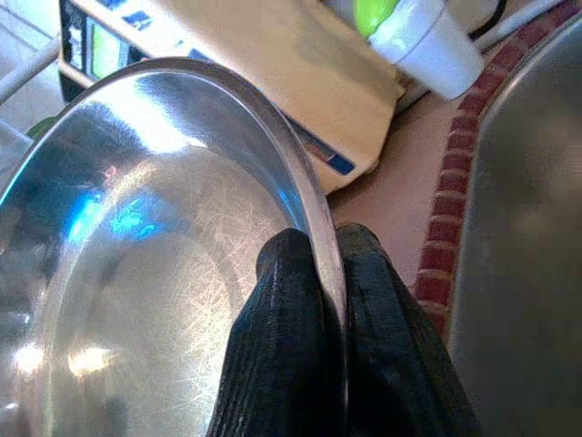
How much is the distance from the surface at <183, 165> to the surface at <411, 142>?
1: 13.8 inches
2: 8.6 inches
2

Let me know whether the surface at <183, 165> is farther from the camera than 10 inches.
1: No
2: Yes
1

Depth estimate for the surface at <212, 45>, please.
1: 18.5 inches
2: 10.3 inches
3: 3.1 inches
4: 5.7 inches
2

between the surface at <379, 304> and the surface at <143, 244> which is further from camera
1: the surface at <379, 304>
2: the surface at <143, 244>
2

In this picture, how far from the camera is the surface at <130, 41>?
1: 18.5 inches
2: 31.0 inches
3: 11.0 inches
3

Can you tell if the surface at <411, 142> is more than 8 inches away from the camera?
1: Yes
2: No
1

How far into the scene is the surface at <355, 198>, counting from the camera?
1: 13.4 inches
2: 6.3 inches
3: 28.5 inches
1

